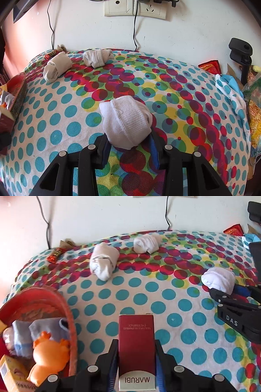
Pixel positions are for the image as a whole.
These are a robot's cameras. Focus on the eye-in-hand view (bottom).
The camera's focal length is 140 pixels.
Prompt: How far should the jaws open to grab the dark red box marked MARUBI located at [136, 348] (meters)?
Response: 0.028 m.

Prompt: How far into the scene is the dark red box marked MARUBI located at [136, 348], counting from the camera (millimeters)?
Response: 96 mm.

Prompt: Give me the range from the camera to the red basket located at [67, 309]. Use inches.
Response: 7.3 in.

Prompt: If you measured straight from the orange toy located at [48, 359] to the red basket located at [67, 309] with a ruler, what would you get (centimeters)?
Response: 8.2 cm.

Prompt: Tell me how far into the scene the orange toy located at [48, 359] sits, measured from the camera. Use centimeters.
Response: 13.4 cm.

